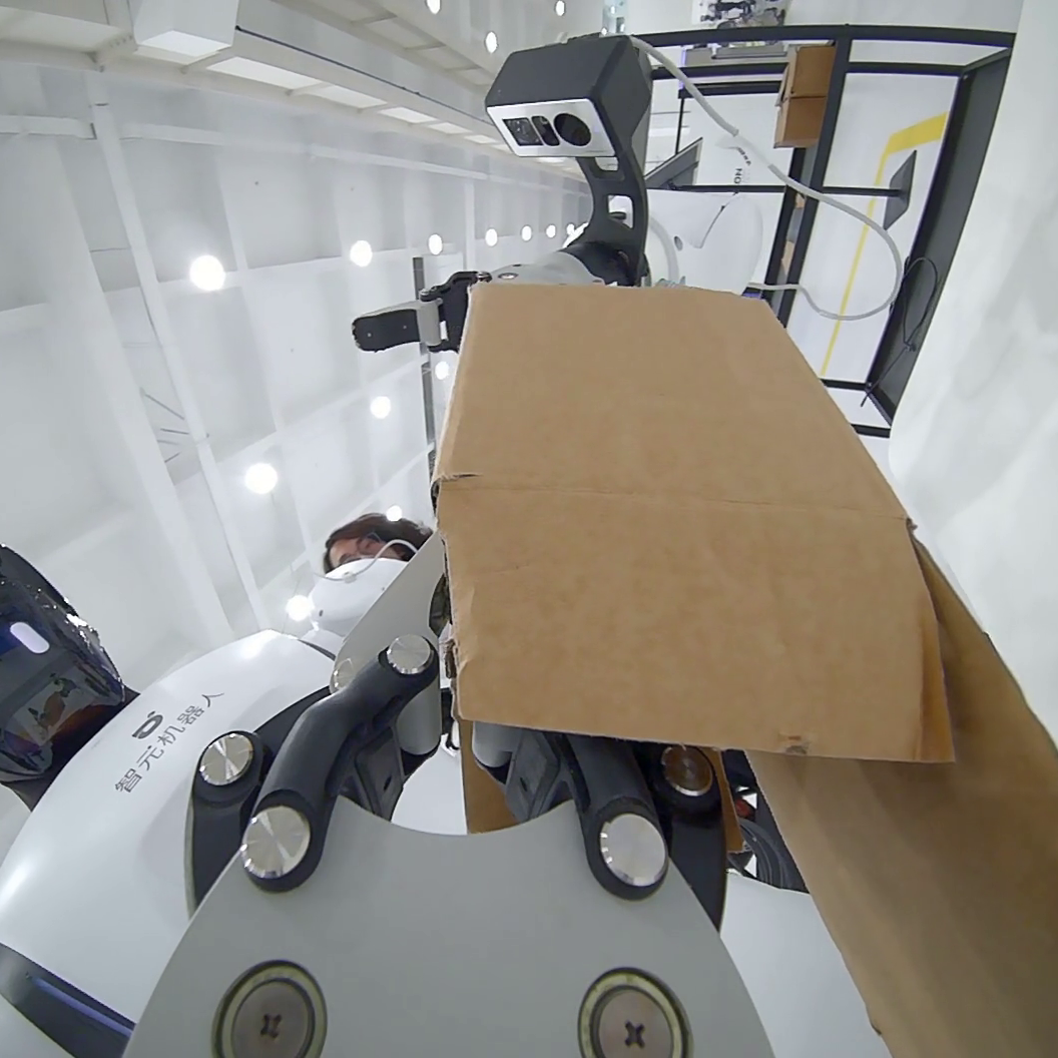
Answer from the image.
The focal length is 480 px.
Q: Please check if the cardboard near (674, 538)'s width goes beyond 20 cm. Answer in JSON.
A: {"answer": false}
